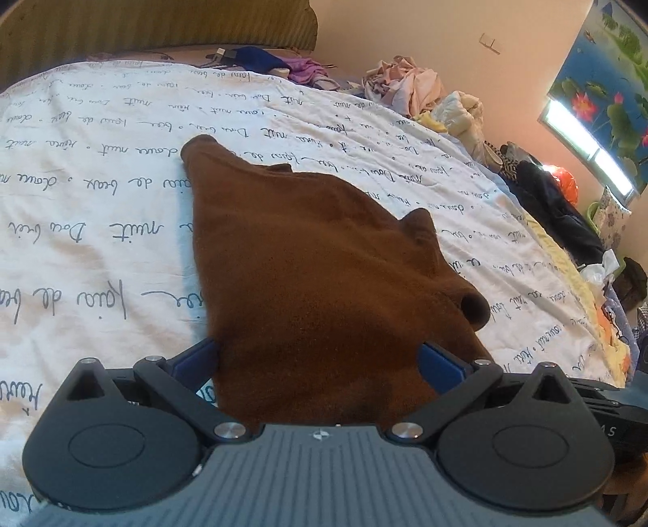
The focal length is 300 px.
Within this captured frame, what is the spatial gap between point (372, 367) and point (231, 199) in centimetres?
16.0

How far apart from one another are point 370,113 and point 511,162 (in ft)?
2.522

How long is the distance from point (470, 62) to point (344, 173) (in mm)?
2020

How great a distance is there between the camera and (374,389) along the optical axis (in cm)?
14.7

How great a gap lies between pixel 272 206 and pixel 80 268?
154 millimetres

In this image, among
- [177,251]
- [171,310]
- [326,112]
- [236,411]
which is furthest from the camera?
[326,112]

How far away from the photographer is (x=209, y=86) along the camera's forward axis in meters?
0.421

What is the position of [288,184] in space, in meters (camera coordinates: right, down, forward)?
(-0.029, -0.081, 0.268)

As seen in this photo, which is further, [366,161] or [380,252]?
[366,161]

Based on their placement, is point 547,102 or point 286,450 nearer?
point 286,450

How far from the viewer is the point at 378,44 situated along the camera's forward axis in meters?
1.679

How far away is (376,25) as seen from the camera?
1.597 meters

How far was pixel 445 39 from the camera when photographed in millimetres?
1494

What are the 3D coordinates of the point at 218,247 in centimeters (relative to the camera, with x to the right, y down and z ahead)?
(-6.3, -1.5, 18.2)

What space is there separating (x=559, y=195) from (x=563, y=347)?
2.855 feet

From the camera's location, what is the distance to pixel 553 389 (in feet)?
0.233

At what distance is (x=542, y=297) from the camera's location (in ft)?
1.138

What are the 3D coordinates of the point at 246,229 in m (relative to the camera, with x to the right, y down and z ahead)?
(-0.047, -0.028, 0.191)

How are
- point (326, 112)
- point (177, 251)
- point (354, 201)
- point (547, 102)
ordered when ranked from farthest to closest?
1. point (547, 102)
2. point (326, 112)
3. point (354, 201)
4. point (177, 251)

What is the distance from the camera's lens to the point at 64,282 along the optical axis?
14.4 centimetres

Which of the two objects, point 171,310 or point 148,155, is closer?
point 171,310

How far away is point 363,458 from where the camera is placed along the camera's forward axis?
0.052 meters

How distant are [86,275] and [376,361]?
0.190m
